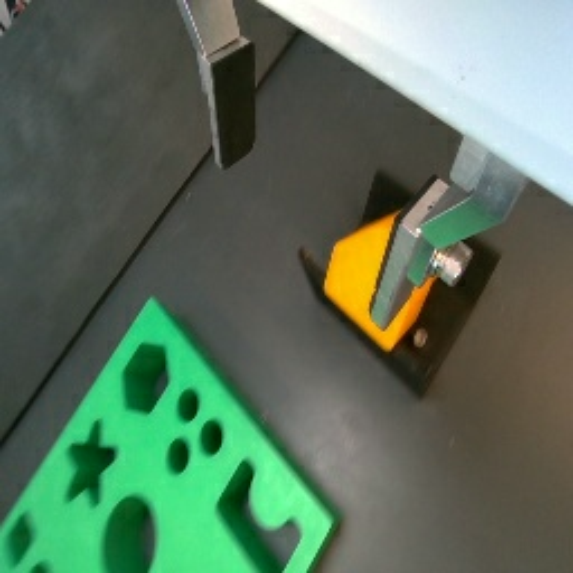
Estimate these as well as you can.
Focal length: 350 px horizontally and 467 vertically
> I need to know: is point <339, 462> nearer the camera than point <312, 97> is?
Yes.
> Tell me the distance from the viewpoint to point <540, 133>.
5.9 centimeters.
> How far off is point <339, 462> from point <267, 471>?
7.0 centimeters.
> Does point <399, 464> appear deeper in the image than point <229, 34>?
Yes.
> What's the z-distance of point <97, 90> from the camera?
39.4 centimeters.
